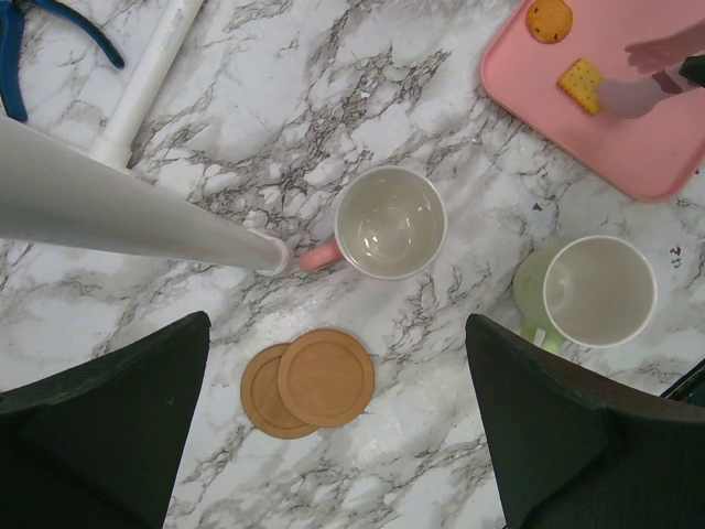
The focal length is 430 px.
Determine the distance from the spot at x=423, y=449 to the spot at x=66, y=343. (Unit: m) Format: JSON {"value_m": 0.363}
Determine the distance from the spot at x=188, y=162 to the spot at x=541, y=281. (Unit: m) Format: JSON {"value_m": 0.336}
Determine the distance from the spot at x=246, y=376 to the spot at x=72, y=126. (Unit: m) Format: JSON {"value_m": 0.302}
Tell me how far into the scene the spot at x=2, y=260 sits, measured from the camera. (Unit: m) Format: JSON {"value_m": 0.424}
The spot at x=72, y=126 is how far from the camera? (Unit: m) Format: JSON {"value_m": 0.423}
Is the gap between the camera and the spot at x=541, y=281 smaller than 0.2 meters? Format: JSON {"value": false}
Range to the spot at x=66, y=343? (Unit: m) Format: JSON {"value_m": 0.421}
